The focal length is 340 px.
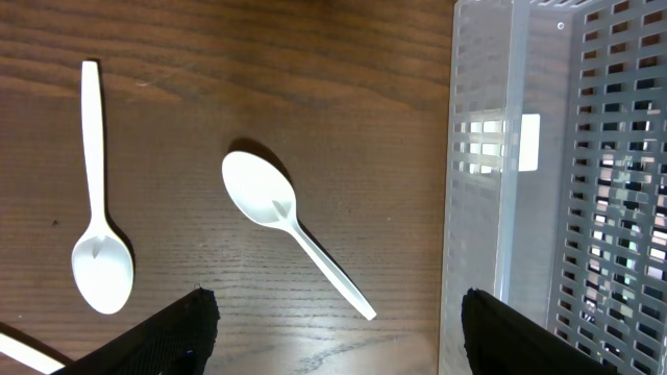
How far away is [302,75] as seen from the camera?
234mm

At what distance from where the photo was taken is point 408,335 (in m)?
0.281

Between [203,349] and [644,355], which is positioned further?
[644,355]

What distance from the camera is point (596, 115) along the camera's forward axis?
0.249 m

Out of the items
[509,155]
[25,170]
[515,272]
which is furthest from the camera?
[515,272]

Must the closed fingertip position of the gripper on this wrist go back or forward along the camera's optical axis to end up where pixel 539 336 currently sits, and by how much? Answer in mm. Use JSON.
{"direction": "back", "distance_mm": 30}

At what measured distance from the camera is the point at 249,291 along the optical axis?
251 mm

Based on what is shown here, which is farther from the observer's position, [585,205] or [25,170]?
[585,205]

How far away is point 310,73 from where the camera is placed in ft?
0.769

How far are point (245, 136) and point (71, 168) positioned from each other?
0.113m

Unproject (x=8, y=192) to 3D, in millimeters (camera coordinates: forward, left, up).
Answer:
(213, 208, -2)

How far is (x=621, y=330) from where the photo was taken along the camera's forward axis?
0.238 meters

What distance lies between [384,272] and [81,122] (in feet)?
0.768

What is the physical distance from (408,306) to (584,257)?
14.3cm

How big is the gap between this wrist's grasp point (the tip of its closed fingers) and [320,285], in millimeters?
170

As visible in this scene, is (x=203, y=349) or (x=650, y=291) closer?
(x=203, y=349)

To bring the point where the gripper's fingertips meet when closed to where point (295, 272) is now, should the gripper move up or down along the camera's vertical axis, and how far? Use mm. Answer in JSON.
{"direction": "down", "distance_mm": 30}

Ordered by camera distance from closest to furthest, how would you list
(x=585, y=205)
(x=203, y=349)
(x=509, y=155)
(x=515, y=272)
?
(x=203, y=349) < (x=509, y=155) < (x=585, y=205) < (x=515, y=272)

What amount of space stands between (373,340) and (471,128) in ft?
0.596

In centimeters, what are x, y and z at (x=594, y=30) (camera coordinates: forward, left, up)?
(25.1, -19.3, 11.8)

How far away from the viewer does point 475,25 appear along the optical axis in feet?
0.727

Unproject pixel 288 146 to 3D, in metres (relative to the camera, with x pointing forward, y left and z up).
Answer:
(0.240, 0.034, 0.030)

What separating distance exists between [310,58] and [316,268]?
0.499 feet

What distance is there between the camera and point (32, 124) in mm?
210

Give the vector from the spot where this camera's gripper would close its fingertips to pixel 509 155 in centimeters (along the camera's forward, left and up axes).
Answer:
(9.1, -9.7, 5.2)

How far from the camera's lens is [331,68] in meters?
0.237

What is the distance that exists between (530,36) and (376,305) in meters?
0.242
